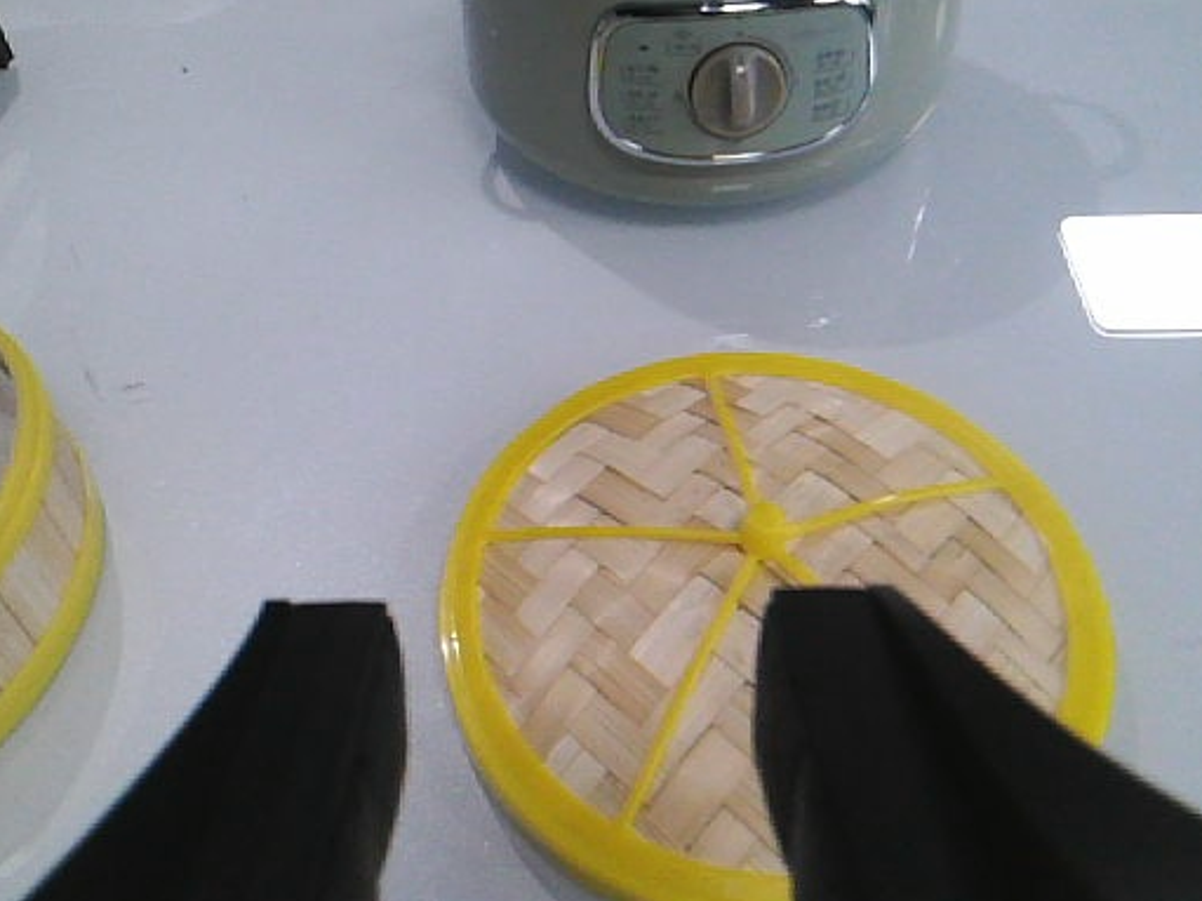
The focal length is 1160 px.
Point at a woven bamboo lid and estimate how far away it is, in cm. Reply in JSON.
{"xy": [631, 537], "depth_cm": 38.8}
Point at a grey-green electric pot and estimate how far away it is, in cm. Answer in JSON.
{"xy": [713, 8], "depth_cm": 46.1}
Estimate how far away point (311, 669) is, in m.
0.098
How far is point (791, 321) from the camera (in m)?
0.506
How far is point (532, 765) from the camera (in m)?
0.348
